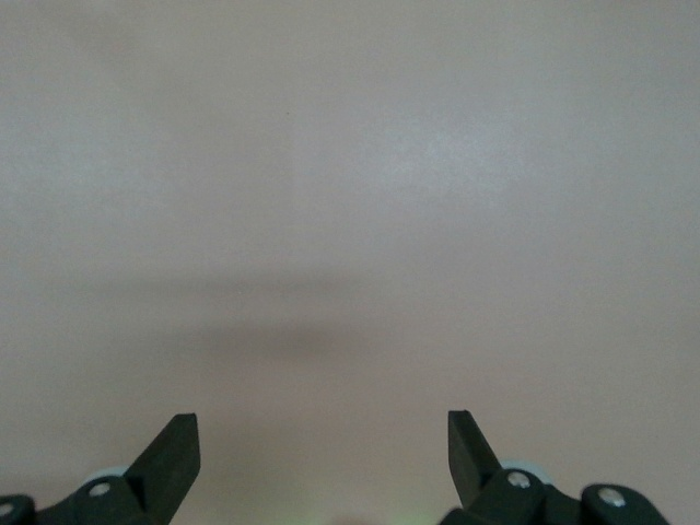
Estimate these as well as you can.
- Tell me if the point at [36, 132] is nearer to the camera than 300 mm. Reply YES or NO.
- NO.
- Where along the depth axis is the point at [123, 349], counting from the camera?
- About 667 mm.
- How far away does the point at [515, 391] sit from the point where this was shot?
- About 648 mm.
